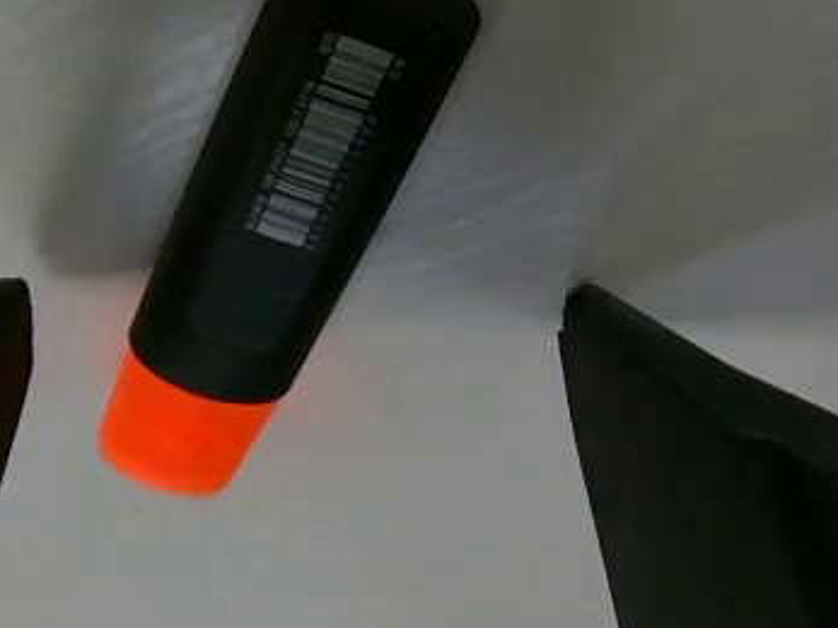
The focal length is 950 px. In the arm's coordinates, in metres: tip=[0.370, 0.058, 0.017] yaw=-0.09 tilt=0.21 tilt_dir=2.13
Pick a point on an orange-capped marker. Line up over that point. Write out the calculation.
Orange-capped marker: at (361, 39)
Where the gripper would land: (293, 305)
Error right in the picture ≈ 0.010 m
Error up in the picture ≈ 0.054 m
Picture right, in the arm's axes = (cos(yaw), sin(yaw)) = (cos(-0.09), sin(-0.09)) = (0.996, -0.090)
Picture up, in the arm's axes = (-sin(yaw), cos(yaw)) = (0.090, 0.996)
Move = error right · picture right + error up · picture up = 0.010 · (0.996, -0.090) + 0.054 · (0.090, 0.996) = (0.015, 0.053) m
New position = tip + move = (0.370, 0.058) + (0.015, 0.053) = (0.385, 0.111) m
Length of the move = √(0.015² + 0.053²) = 0.055 m
Lined up before the move (within 0.02 m)? 0.055 ≥ 0.02, so no
